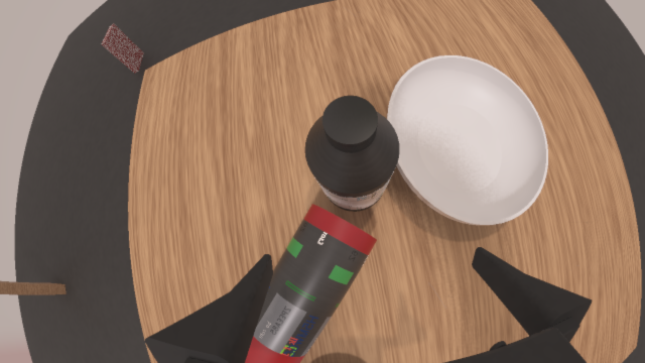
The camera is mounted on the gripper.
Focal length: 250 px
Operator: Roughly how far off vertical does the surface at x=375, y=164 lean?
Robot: ~37 deg
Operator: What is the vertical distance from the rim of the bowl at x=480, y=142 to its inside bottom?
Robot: ~45mm
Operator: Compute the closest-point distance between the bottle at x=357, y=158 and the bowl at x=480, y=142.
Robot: ~5mm
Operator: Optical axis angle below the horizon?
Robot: ~74 deg
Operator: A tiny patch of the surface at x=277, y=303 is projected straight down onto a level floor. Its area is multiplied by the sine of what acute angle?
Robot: ~71 deg
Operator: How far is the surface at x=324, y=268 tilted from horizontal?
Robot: ~12 deg
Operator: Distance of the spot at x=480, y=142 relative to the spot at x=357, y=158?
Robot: ~191mm
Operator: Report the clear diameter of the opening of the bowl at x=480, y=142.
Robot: ~176mm
